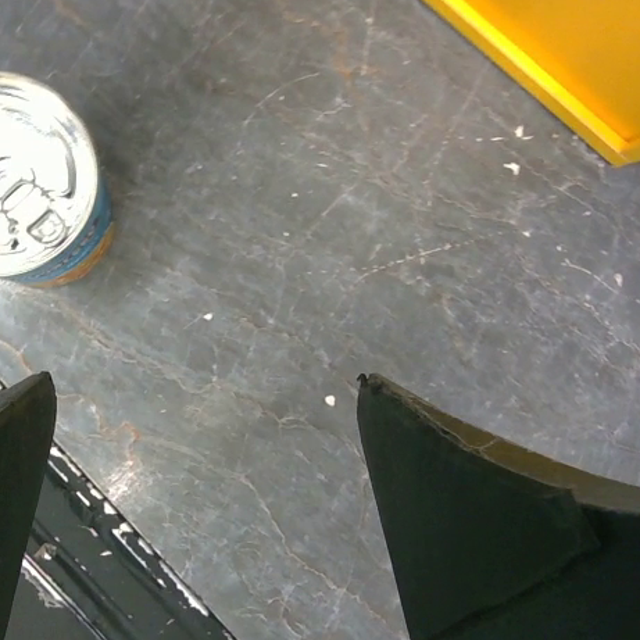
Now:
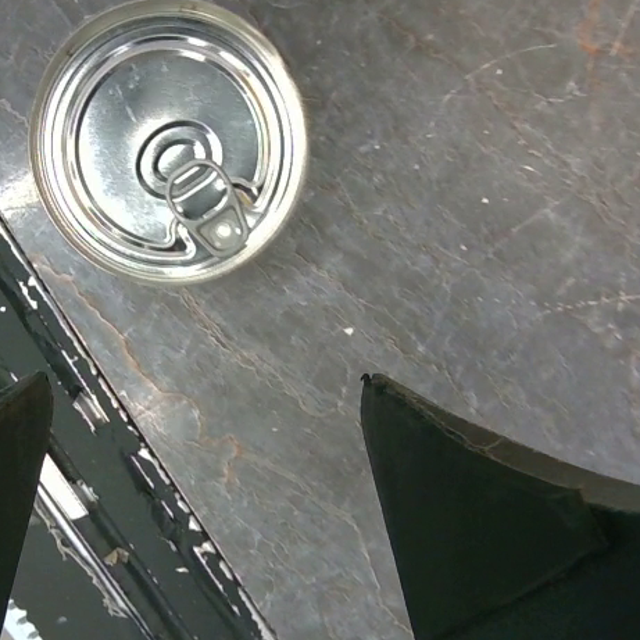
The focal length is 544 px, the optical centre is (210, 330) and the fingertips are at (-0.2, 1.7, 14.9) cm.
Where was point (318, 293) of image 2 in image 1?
[176, 290]
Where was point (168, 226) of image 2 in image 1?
[7, 232]
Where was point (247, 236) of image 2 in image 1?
[65, 231]
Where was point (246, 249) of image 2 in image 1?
[66, 241]
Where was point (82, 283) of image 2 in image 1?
out of view
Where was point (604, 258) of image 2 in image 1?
[399, 225]
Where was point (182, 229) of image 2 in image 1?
[17, 233]
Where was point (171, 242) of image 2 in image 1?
[10, 243]
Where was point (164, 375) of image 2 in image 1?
[60, 380]
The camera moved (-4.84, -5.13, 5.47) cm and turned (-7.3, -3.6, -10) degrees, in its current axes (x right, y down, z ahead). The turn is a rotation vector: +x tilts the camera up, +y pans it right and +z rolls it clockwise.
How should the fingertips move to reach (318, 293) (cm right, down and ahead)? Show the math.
In image 1: (176, 290)
Lens distortion: small
With the camera's turn undone = (176, 290) rotated by (7.3, 3.6, 10) degrees = (223, 217)
Shift in x = 223 - 318 = -95 px
Pixels from centre = 223 - 210 = 13 px
Depth = (focal length * move right - pixels from centre * move ahead) / shift = (544 * (-4.84) - 13 * 5.47) / (-95) = (-2632.96 - 71.11) / (-95) = -2704.07 / (-95) = 28.5 cm
Right of the camera = (x - centre x) * depth / focal length = (318 - 210) * 28.5 / 544 = 5.7 cm
Down from the camera = (y - centre y) * depth / focal length = (293 - 330) * 28.5 / 544 = -1.9 cm
Offset = (right, down, depth) - fingertips = (5.7, -1.9, 28.5) - (-0.2, 1.7, 14.9) = (5.9, -3.6, 13.6) cm
Is that point where the fingertips would close? no
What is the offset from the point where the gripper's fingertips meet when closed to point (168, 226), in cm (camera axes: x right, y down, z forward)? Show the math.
In image 1: (7, 232)
Lens distortion: small
With the camera's turn undone = (7, 232) rotated by (7.3, 3.6, 10) degrees = (65, 130)
Shift in x = 65 - 168 = -103 px
Pixels from centre = 65 - 210 = -145 px
Depth = (focal length * move right - pixels from centre * move ahead) / shift = (544 * (-4.84) - (-145) * 5.47) / (-103) = (-2632.96 - (-793.15)) / (-103) = -1839.81 / (-103) = 17.9 cm
Right of the camera = (x - centre x) * depth / focal length = (168 - 210) * 17.9 / 544 = -1.4 cm
Down from the camera = (y - centre y) * depth / focal length = (226 - 330) * 17.9 / 544 = -3.4 cm
Offset = (right, down, depth) - fingertips = (-1.4, -3.4, 17.9) - (-0.2, 1.7, 14.9) = (-1.2, -5.1, 3.0) cm
Is that point where the fingertips would close? no
